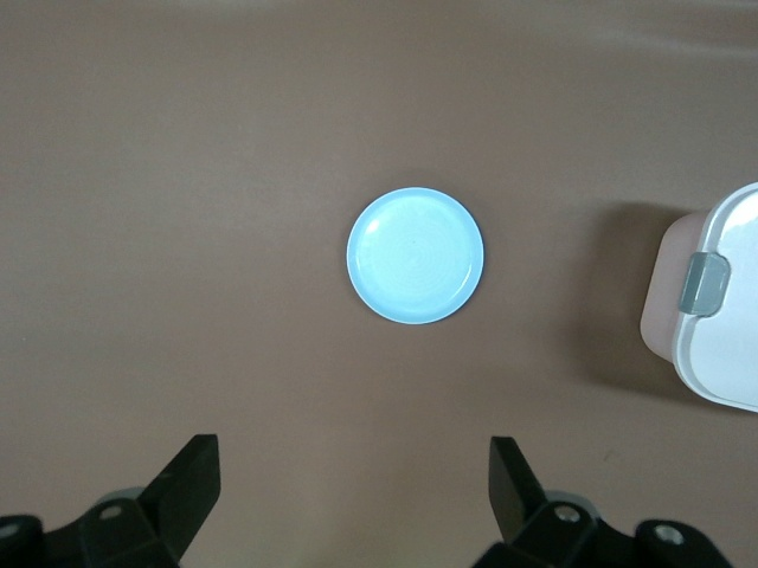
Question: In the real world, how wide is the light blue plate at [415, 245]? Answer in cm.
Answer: 18.4 centimeters

